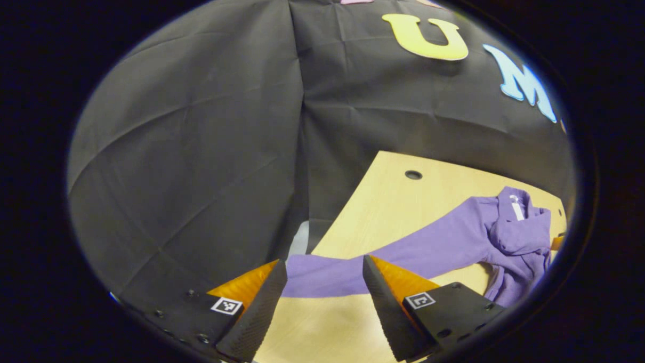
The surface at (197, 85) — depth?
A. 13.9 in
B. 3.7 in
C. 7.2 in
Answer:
A.
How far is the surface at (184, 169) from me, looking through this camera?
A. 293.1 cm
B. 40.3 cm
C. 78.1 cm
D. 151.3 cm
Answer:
B.
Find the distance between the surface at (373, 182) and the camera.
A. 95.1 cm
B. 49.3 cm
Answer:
B.
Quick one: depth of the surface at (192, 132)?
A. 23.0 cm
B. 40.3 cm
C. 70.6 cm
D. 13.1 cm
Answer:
B.
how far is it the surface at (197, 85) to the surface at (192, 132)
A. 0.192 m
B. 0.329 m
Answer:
A.
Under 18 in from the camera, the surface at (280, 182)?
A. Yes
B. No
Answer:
B.
